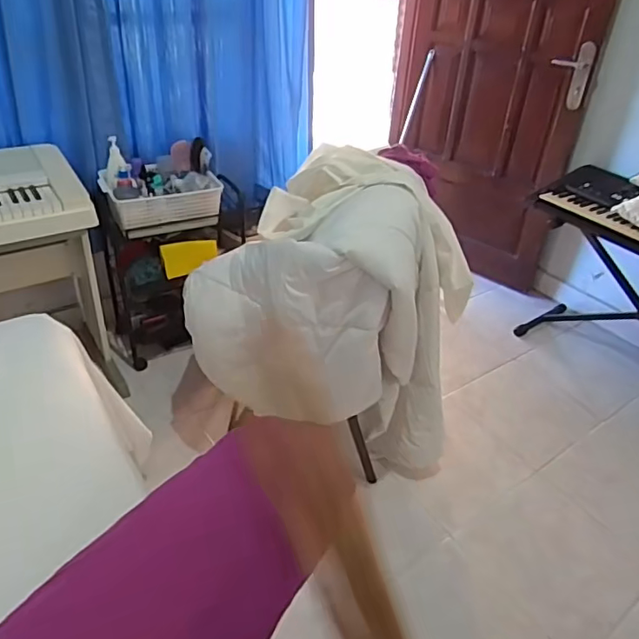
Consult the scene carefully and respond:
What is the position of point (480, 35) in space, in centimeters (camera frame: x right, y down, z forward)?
(67.8, -119.9, 218.5)

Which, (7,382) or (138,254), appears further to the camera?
(138,254)

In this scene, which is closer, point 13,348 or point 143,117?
point 13,348

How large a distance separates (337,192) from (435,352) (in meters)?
0.502

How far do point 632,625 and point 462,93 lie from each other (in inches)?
80.40

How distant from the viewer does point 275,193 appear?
4.223 feet

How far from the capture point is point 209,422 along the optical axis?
6.341ft

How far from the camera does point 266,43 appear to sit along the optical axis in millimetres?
1874

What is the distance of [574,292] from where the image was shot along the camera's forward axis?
239.6 centimetres

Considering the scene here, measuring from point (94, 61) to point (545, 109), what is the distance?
5.642 ft

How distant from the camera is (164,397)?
6.218ft

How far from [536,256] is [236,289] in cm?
167.2

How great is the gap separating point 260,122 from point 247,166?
0.710 feet

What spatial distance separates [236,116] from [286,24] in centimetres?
37.4

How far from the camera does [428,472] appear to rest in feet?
5.204

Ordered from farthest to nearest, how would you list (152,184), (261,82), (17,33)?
(261,82) > (152,184) > (17,33)

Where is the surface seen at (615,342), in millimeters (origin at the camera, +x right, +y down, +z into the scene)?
(1249, 96, 2253)

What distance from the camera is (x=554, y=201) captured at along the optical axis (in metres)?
1.942

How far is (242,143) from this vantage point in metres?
2.102

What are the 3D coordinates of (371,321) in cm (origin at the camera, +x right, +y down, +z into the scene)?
(11.7, 0.2, 120.8)

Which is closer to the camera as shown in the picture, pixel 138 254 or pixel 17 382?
pixel 17 382

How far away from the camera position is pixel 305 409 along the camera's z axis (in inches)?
52.44

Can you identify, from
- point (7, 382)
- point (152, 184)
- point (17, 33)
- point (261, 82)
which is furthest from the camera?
point (261, 82)
